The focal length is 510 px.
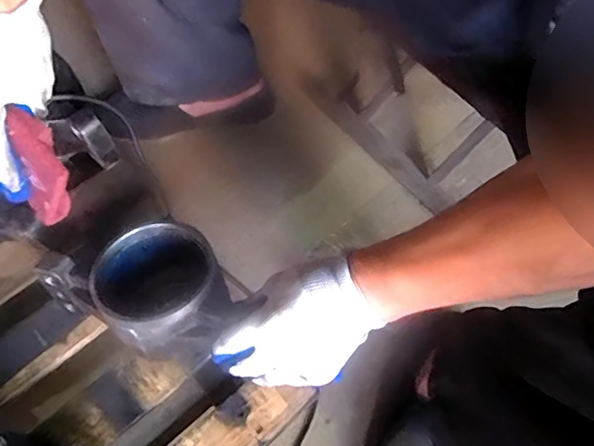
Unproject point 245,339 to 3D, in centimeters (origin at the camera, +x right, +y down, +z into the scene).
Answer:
(-4.0, 9.2, 40.6)

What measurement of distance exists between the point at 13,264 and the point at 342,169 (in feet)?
1.441

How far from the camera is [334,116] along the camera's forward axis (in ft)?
2.550

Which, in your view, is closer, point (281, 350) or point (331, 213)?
point (281, 350)

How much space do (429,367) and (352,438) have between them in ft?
0.443

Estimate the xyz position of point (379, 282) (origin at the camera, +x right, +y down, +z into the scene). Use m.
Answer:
(0.061, 0.044, 0.382)

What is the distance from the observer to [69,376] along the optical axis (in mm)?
650

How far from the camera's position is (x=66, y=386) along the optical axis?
0.646 metres

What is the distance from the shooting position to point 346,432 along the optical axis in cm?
61.4

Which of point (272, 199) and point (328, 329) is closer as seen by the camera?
point (328, 329)

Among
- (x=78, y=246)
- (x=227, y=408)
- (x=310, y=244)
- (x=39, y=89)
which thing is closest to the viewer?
(x=39, y=89)

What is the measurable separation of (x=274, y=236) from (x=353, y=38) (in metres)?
0.344

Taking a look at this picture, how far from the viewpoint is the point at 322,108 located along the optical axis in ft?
2.565

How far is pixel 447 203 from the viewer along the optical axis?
0.720 meters

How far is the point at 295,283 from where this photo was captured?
1.362ft

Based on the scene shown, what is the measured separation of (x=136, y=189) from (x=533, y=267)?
469mm

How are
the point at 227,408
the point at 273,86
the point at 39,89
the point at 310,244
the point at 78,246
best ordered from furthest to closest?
the point at 273,86 > the point at 310,244 > the point at 78,246 > the point at 227,408 > the point at 39,89

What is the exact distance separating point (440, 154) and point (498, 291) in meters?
0.461

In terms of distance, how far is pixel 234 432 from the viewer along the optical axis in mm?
515

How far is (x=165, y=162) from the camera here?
74.1cm

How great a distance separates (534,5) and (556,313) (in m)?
0.228

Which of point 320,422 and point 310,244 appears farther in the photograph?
point 310,244

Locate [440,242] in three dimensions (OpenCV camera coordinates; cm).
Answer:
(9.8, 1.3, 34.9)
